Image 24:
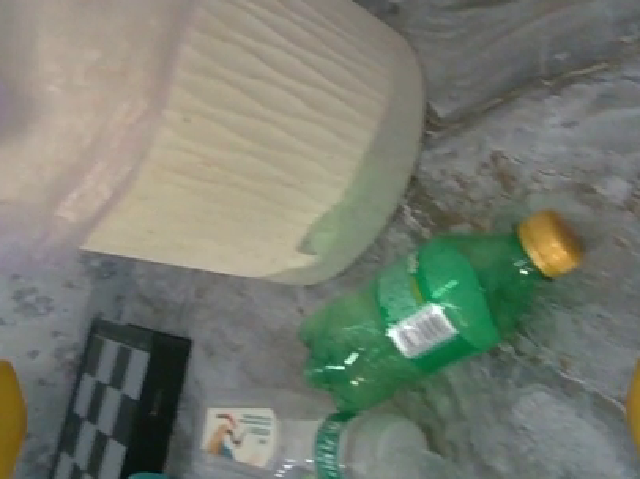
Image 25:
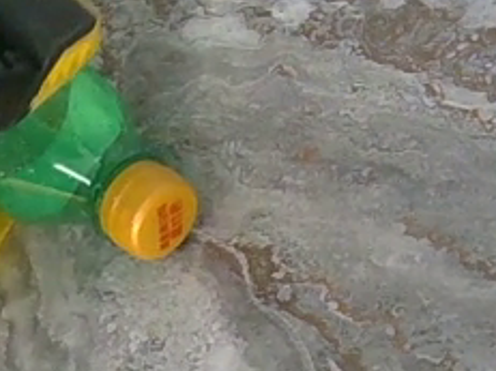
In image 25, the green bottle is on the left.
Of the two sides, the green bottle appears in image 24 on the right.
